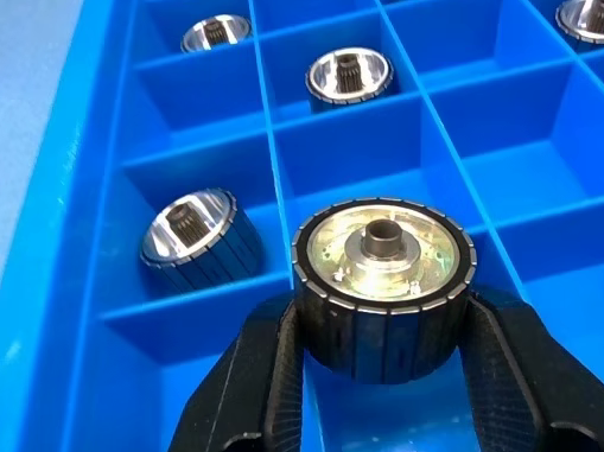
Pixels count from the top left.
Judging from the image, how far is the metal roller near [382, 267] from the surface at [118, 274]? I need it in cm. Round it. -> 8 cm
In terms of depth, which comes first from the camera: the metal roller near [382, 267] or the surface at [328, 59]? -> the metal roller near [382, 267]
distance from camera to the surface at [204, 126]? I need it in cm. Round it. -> 21 cm
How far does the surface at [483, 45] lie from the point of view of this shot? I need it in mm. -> 198 mm
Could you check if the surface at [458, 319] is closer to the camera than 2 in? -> no
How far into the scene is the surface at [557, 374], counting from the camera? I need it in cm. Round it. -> 7 cm
